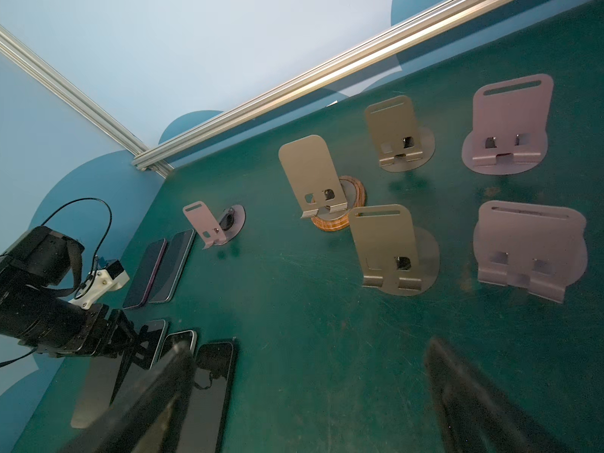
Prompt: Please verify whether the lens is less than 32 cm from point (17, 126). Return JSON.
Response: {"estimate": false}

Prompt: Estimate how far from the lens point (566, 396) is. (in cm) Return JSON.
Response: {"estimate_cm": 19.1}

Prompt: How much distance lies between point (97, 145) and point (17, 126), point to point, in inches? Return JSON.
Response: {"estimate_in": 5.9}

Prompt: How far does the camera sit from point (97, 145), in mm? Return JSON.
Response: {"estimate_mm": 704}

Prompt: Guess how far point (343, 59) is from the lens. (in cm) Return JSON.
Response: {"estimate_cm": 43.7}

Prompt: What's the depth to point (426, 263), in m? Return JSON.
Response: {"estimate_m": 0.284}

